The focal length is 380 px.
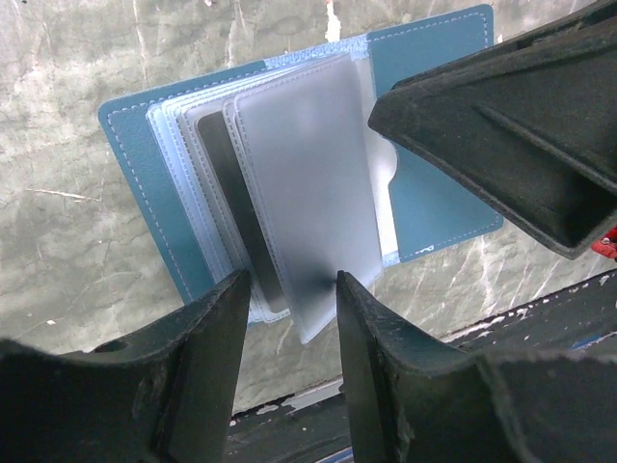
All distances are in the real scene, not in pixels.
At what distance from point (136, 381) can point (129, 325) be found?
4.10 inches

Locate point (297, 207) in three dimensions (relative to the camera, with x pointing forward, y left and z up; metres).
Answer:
(0.143, 0.004, 0.010)

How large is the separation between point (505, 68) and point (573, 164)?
3.4 cm

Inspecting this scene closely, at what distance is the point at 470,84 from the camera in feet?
0.376

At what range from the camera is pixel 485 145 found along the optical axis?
121 millimetres

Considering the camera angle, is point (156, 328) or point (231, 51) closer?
point (156, 328)

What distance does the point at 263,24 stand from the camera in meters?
0.131

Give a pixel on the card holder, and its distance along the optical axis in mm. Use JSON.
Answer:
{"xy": [141, 164], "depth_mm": 133}

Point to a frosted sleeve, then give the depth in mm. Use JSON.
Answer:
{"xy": [308, 183], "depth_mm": 144}

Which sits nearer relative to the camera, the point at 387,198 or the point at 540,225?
the point at 540,225

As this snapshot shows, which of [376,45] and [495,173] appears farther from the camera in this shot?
[376,45]

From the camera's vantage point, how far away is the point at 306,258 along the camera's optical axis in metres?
0.152

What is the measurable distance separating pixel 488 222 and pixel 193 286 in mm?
156

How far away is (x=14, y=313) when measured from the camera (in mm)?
136

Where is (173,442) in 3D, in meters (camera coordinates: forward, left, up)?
(0.078, 0.028, -0.043)

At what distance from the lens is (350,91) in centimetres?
14.4

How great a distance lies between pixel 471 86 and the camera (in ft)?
0.376

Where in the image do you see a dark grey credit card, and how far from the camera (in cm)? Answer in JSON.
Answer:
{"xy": [243, 204], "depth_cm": 13.9}

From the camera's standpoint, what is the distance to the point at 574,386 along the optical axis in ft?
0.110

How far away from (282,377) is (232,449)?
1.92 inches
